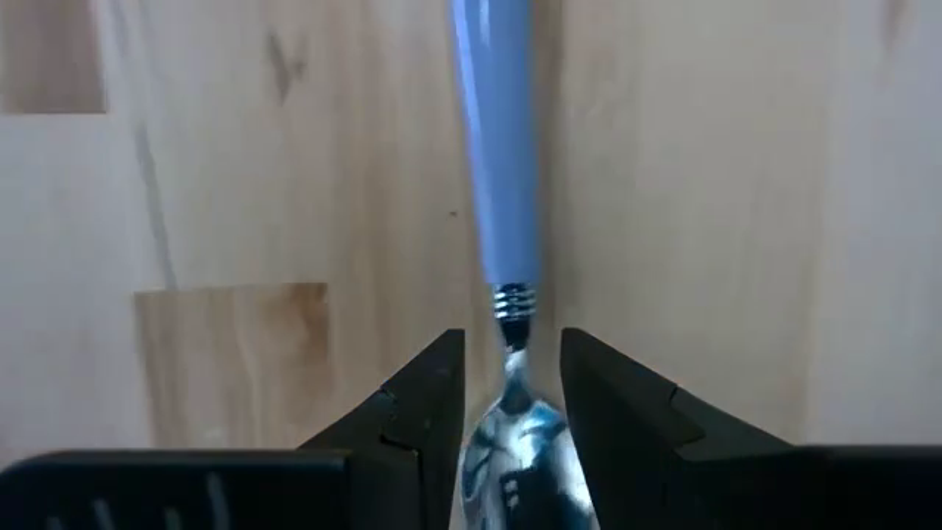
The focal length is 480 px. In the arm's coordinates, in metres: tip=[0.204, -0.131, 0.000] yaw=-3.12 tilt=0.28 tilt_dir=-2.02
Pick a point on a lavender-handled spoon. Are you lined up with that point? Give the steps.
Lavender-handled spoon: pixel (501, 221)
Going straight down, the gripper lands at: (510, 342)
Gap right in the picture ≈ -0.002 m
Gap up in the picture ≈ 0.029 m
Picture right, in the arm's axes = (cos(yaw), sin(yaw)) = (cos(-3.12), sin(-3.12)) = (-1.000, -0.022)
Picture up, in the arm's axes = (-sin(yaw), cos(yaw)) = (0.022, -1.000)
Move = gap right · picture right + gap up · picture up = -0.002 · (-1.000, -0.022) + 0.029 · (0.022, -1.000) = (0.003, -0.029) m
New position = tip + move = (0.204, -0.131) + (0.003, -0.029) = (0.207, -0.160) m
Distance to move = √(0.003² + (-0.029)²) = 0.029 m
Lined up (within 0.02 m)? 0.029 ≥ 0.02, so no
